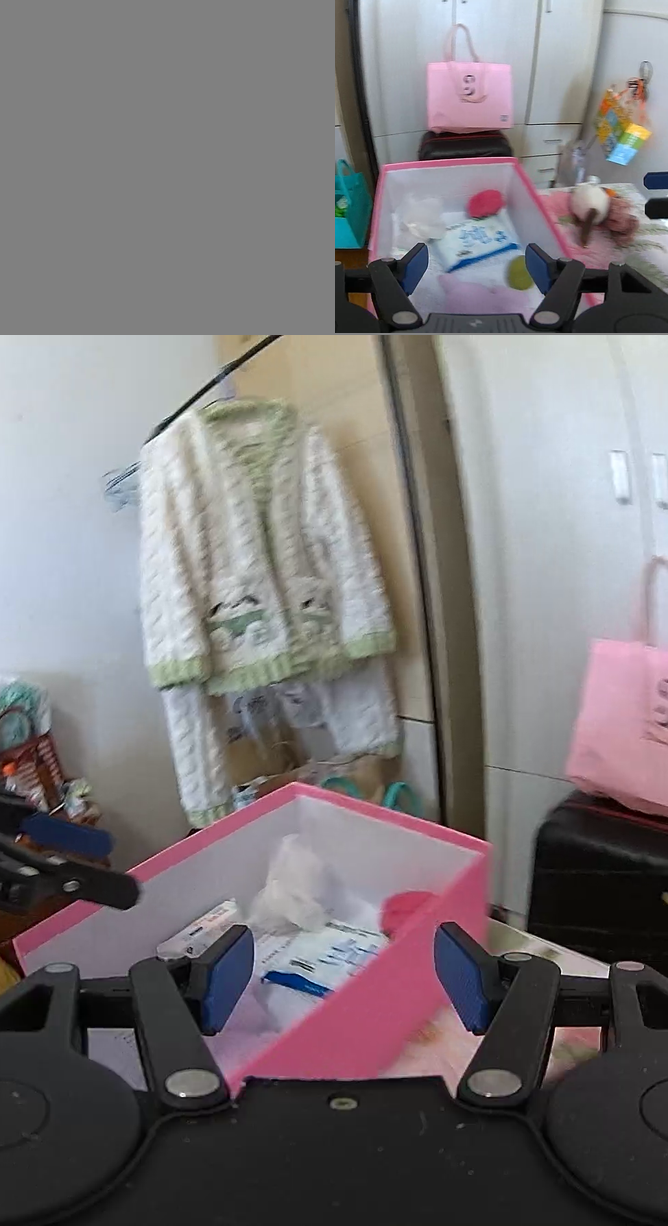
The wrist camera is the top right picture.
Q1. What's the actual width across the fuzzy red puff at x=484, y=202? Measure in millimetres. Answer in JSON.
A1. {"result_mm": 40}

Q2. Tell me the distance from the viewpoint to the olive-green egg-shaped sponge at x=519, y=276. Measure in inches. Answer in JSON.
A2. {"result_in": 12.3}

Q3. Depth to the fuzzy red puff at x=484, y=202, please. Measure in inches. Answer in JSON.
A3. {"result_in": 14.7}

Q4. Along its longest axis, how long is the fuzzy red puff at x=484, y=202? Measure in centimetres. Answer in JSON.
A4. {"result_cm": 6.2}

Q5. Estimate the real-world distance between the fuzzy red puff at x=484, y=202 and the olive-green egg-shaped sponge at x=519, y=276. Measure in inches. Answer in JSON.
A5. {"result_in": 4.9}

